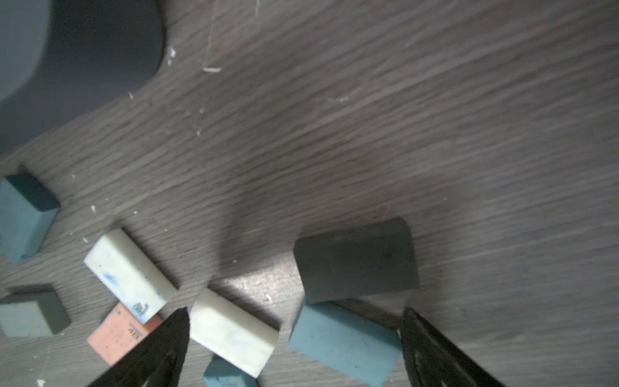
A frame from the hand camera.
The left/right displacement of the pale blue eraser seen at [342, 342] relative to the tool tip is 1.8 centimeters right.
